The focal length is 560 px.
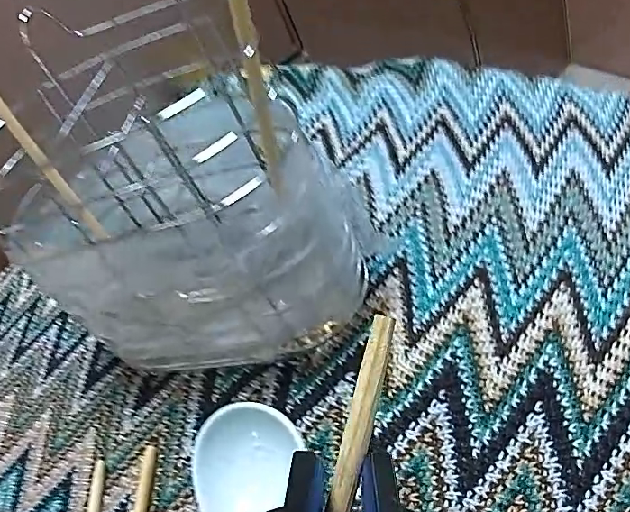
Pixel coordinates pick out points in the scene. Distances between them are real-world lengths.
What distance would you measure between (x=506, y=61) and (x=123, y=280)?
2.635 feet

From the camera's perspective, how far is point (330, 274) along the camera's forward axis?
0.22 metres

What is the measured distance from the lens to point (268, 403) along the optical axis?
23.4 cm

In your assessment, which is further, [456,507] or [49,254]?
[49,254]

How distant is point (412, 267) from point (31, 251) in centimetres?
17.0

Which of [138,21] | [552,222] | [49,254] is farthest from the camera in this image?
[138,21]

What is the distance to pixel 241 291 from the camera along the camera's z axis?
210mm

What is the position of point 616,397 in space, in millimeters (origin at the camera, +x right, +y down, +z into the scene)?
(113, 51, 182)

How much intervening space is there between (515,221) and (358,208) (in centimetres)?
8.6

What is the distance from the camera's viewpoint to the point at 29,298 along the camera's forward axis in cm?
35.9

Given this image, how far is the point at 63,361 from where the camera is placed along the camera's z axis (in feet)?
0.98

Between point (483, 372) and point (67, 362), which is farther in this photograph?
point (67, 362)

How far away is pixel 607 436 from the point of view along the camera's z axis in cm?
17.3

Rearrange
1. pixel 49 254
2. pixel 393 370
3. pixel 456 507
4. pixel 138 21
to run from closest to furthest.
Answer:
1. pixel 456 507
2. pixel 49 254
3. pixel 393 370
4. pixel 138 21

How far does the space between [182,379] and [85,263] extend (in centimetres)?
8.5

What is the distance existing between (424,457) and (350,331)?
0.235ft

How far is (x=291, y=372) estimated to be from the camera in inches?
9.52

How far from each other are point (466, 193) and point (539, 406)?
128mm

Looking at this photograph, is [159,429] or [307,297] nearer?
[307,297]

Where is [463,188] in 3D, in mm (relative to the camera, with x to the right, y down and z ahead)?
(78, -37, 287)

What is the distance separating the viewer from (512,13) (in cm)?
79.3

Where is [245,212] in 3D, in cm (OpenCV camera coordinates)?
(-2.4, -1.5, 18.9)

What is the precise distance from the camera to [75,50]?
411 mm
